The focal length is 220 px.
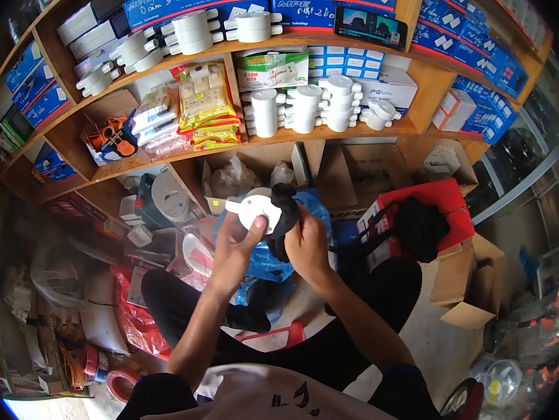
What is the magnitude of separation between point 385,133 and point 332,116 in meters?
0.212

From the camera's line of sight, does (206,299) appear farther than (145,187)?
No

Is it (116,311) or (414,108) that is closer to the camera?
(414,108)

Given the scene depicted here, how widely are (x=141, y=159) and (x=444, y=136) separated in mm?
1143

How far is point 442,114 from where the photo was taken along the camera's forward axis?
1.943 feet

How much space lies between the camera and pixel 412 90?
535mm

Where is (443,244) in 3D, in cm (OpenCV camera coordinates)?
(50.8, 10.5, 51.9)

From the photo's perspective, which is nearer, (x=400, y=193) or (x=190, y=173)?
(x=400, y=193)

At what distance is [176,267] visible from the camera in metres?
0.965

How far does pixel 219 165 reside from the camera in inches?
36.41

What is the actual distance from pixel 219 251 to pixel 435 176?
43.05 inches

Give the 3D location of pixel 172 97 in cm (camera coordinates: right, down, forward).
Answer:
(-28.6, -30.2, 46.8)

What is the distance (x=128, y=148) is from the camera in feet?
1.826

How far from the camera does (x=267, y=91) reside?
481 mm

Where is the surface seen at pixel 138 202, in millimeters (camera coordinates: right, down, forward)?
(-658, -35, 850)

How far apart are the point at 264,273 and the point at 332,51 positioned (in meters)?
0.653

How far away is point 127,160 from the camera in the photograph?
586mm

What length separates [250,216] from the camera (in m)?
0.314

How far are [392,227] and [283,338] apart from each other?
0.773 m

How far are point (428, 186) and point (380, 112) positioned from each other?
29.6 cm

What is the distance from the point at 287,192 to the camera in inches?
11.61

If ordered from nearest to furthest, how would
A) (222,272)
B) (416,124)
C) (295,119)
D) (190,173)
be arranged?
(222,272), (295,119), (416,124), (190,173)

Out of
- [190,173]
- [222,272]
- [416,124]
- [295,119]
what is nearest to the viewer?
[222,272]
